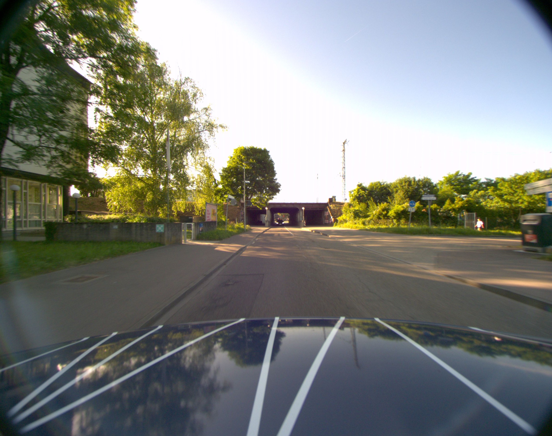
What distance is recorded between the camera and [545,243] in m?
7.31

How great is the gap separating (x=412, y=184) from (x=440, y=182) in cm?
1294

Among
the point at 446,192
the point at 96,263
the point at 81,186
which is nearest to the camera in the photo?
the point at 96,263

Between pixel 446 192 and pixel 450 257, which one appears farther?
pixel 446 192

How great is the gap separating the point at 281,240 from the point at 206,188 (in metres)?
16.6

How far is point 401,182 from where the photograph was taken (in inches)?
1492

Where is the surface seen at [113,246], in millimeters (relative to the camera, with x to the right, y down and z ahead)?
(-8011, 1272, 9485)

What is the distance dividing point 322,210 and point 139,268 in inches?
1777

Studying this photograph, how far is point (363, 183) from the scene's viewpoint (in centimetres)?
4089

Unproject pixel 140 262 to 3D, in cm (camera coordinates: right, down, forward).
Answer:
(-498, 154, 706)

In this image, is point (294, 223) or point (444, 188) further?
point (294, 223)

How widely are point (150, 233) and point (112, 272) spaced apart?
4793 millimetres

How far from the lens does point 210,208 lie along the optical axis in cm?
2338

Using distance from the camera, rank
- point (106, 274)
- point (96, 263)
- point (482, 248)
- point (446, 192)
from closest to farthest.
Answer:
point (106, 274) → point (96, 263) → point (482, 248) → point (446, 192)

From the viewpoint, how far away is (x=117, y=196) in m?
18.2

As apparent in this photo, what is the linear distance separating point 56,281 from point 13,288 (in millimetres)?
646

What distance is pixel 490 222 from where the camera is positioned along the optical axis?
71.2 feet

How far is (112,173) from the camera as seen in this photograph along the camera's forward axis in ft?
65.3

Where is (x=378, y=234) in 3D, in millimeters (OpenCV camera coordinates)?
(10495, 1446, 20138)

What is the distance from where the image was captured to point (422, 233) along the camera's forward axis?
1613 centimetres

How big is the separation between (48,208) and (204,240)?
1601cm

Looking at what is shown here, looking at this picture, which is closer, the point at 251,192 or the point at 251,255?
the point at 251,255

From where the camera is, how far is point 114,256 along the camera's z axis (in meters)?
7.44
